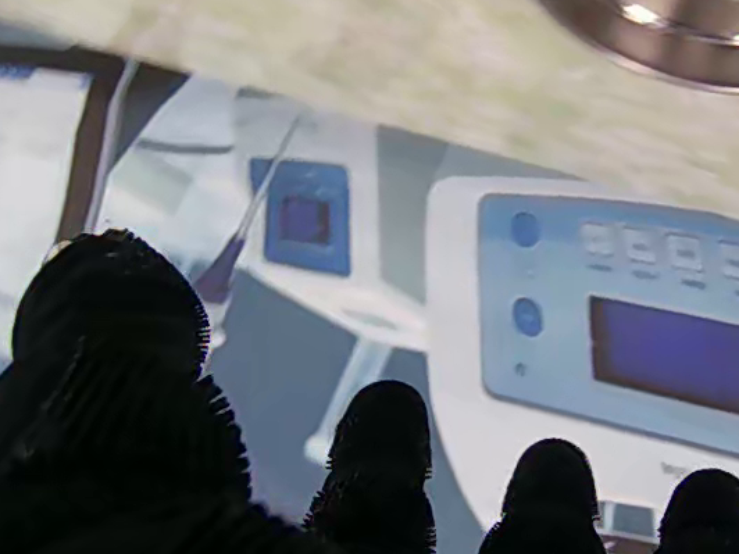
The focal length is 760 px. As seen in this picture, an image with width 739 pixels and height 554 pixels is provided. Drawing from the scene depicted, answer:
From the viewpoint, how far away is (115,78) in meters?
0.85

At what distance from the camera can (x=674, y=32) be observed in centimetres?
27.6

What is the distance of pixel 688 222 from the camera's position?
1.860 feet

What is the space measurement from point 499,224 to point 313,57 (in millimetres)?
206

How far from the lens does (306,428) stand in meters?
0.66

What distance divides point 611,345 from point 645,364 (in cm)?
3.0

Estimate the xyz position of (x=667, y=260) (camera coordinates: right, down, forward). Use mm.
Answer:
(233, -13, 564)

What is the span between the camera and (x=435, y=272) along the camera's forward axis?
0.64 meters

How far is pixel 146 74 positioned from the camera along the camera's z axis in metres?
0.83

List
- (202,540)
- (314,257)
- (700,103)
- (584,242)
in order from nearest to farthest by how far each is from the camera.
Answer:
1. (202,540)
2. (700,103)
3. (584,242)
4. (314,257)

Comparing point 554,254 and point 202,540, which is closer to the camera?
point 202,540

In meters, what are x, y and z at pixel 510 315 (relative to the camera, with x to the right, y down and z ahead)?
(0.115, 0.031, 0.603)

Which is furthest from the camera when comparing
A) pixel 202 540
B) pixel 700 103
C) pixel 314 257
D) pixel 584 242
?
pixel 314 257

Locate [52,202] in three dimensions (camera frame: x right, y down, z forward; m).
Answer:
(-0.312, -0.076, 0.836)

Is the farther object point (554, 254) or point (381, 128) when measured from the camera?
point (381, 128)

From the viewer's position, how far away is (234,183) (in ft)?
2.47

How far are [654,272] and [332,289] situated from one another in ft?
0.91

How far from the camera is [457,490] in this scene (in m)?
0.58

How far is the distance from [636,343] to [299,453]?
29.4cm

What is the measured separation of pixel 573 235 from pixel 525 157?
0.08 metres

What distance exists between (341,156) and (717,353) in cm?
37.7

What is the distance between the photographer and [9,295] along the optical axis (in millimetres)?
828
